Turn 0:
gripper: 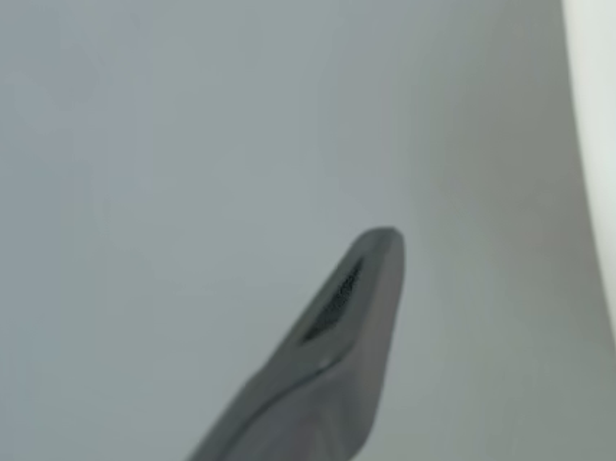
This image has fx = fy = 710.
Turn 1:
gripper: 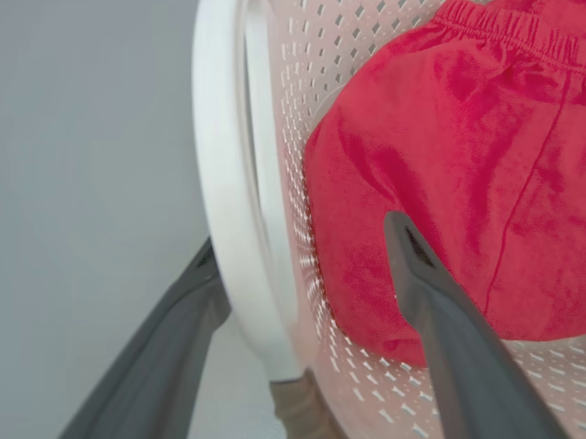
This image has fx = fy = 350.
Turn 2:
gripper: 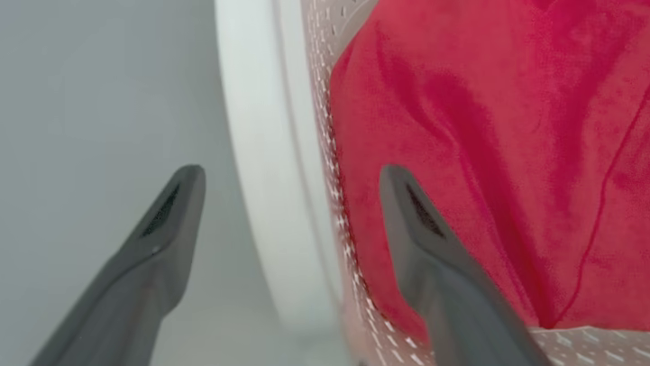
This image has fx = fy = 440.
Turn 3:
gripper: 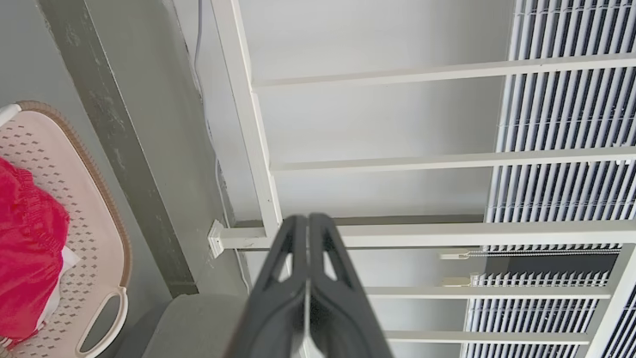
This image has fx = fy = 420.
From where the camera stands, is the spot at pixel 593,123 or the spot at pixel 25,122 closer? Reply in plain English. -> The spot at pixel 25,122, by the look of it.
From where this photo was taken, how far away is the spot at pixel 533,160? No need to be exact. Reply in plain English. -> Maybe 857 millimeters.
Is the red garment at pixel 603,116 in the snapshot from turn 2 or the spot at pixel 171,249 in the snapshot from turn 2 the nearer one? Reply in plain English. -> The closer one is the spot at pixel 171,249 in the snapshot from turn 2.
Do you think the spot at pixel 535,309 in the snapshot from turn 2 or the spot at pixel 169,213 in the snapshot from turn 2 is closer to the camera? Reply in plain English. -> Pretty sure it's the spot at pixel 169,213 in the snapshot from turn 2.
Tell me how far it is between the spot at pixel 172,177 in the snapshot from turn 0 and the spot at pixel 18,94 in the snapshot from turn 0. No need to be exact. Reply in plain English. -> I'd say 73 millimeters.
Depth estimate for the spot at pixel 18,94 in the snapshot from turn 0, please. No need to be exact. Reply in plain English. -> I'd say 305 millimeters.
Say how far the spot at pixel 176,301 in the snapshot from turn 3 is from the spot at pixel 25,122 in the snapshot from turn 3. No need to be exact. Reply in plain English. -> Estimated: 428 millimeters.
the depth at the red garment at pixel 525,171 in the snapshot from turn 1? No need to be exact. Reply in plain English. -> 157 millimeters or so.
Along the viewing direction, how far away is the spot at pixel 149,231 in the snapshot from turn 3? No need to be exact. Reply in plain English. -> Depth: 856 millimeters.
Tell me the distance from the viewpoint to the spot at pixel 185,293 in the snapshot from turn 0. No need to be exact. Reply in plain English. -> I'd estimate 269 millimeters.
